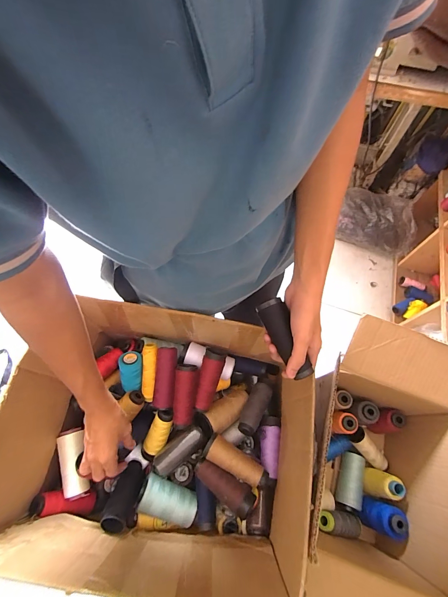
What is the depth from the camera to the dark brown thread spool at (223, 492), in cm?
49.9
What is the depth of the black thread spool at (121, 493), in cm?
51.4
